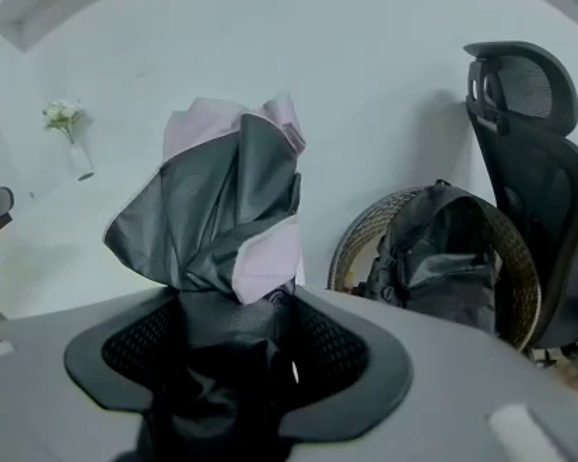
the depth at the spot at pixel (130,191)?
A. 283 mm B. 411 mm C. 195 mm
B

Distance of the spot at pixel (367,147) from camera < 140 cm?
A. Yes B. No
A

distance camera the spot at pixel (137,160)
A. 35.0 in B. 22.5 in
B

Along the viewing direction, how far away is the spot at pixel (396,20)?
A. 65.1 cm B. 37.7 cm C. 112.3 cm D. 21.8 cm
B

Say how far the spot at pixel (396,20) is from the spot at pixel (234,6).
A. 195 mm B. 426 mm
B

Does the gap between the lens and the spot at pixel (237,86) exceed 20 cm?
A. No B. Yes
B

